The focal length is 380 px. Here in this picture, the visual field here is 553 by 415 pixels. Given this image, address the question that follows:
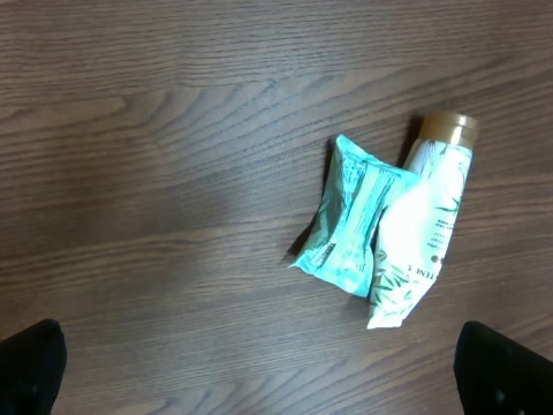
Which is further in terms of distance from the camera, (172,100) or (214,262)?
(214,262)

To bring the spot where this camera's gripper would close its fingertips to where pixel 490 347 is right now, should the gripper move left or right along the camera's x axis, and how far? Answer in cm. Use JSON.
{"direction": "right", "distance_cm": 5.1}

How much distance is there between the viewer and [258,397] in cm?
38.0

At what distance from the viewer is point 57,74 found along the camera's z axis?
0.981 ft

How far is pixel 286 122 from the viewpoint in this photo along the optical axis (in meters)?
0.344

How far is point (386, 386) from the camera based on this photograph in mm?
409

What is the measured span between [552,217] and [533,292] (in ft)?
0.280

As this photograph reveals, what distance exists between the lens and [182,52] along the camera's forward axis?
317mm

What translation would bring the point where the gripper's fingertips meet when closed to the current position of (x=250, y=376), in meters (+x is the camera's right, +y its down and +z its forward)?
(-0.020, 0.136, 0.280)

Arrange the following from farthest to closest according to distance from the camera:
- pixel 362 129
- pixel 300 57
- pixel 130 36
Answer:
pixel 362 129
pixel 300 57
pixel 130 36

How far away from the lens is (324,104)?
13.74 inches

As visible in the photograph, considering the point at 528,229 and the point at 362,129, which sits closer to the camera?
the point at 362,129

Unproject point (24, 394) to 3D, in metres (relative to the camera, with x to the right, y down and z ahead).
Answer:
(-0.056, 0.042, 0.080)

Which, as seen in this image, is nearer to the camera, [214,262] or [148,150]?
[148,150]

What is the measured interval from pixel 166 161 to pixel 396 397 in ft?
1.142

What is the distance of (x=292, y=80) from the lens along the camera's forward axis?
340 mm

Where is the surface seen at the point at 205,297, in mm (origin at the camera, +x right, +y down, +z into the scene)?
(-68, 86, 353)

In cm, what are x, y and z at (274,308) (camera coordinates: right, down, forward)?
(-0.2, 9.9, 36.9)

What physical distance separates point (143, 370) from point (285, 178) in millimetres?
229

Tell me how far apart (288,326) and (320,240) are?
102 mm

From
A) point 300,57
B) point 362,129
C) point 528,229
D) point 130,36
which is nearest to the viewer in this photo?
point 130,36

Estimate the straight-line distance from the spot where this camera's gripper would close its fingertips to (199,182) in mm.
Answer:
255

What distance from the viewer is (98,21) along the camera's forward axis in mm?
300

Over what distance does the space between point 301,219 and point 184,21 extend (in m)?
0.204

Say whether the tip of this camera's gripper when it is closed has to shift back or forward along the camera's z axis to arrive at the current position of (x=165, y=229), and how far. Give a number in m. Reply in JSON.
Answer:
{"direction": "forward", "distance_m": 0.241}

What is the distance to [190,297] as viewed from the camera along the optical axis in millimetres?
350

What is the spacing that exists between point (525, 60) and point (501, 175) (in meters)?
0.116
